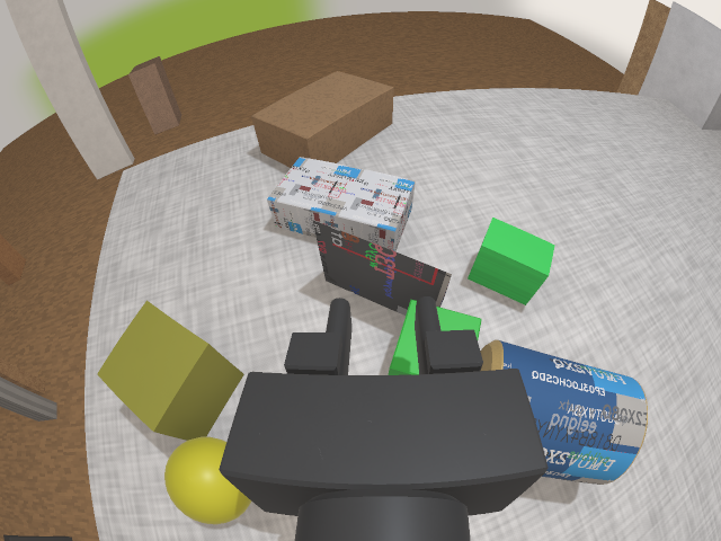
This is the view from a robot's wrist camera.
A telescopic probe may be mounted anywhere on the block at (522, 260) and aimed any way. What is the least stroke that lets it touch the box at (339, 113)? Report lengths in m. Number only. 0.180
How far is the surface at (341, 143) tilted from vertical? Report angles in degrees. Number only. 0
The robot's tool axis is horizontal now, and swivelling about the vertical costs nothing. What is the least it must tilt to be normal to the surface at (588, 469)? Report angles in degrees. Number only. 32
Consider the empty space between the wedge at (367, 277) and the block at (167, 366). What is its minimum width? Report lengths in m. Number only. 0.099
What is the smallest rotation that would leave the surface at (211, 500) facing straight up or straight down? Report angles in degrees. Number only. 35
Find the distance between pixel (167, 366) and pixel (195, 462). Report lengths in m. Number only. 0.058
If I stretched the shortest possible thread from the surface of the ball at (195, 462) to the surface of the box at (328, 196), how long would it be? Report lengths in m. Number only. 0.182
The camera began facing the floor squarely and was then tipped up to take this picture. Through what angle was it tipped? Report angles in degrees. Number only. 33
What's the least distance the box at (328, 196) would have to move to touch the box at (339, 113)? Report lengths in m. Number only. 0.008
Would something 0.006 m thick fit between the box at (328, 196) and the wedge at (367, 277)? yes
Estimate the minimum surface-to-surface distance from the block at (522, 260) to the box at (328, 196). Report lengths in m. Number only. 0.065
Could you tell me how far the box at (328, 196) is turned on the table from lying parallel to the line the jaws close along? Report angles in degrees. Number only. 19
